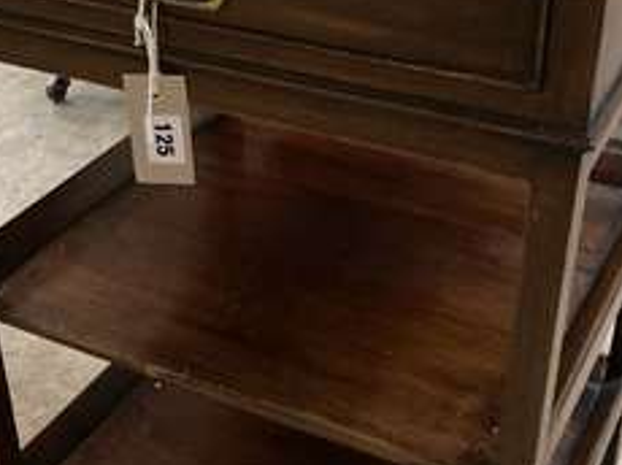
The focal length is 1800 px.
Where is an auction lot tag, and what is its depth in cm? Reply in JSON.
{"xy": [160, 128], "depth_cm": 119.0}
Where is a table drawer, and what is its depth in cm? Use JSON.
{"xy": [266, 4], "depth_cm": 110.2}
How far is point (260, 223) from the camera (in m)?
1.486
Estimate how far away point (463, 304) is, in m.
1.379
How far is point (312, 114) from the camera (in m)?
1.131
